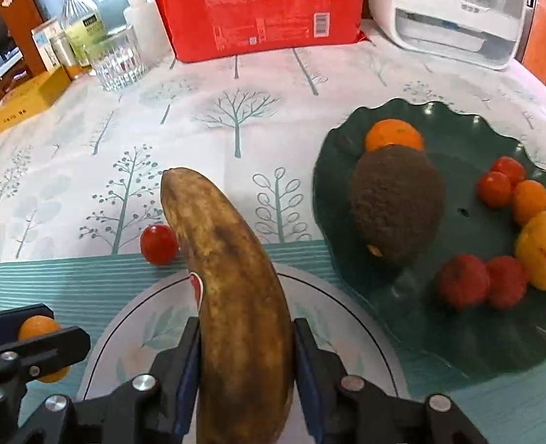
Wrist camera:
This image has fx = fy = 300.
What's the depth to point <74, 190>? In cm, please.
about 25.5 cm
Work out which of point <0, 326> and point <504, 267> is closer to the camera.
point <0, 326>
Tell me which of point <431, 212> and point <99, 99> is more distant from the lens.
point <99, 99>
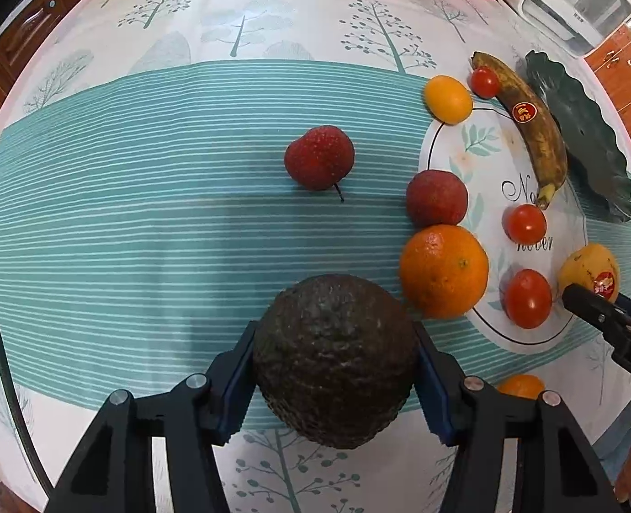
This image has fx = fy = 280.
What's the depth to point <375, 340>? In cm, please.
about 7.8 cm
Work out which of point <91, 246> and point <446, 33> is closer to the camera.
point <91, 246>
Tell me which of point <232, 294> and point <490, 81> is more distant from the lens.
point <490, 81>
